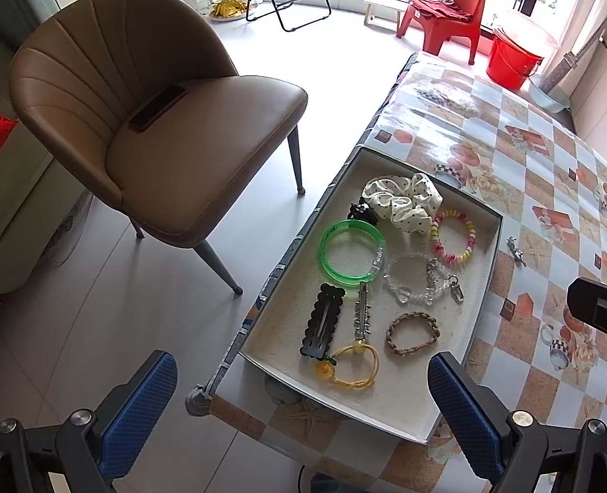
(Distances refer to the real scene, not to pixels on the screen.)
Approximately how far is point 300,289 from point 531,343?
1.023ft

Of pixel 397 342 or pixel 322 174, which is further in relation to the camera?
pixel 322 174

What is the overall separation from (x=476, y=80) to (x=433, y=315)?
1.717 feet

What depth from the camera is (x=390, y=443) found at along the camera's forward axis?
0.859ft

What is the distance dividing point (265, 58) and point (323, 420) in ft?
5.787

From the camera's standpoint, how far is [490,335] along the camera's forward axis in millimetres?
308

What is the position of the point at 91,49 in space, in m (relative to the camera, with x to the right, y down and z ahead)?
(-0.539, -0.520, 0.513)

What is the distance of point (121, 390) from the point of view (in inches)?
2.89

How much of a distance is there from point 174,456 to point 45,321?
786 mm

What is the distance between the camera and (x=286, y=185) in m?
1.098

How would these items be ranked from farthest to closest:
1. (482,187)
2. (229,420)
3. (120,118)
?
(120,118) > (482,187) > (229,420)

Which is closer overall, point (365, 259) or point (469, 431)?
point (469, 431)

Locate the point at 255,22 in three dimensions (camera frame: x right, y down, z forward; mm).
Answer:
(-338, -1617, 1730)

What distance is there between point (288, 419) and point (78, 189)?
124.3 centimetres

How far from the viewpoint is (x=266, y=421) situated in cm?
27.9

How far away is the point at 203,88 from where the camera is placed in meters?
0.696

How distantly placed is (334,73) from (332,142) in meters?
0.522

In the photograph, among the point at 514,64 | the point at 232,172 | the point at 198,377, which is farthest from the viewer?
the point at 514,64

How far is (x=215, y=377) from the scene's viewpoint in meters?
0.302

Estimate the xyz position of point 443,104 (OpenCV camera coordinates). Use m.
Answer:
(0.254, -0.264, 0.473)

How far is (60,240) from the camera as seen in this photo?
3.453ft

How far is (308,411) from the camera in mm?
282
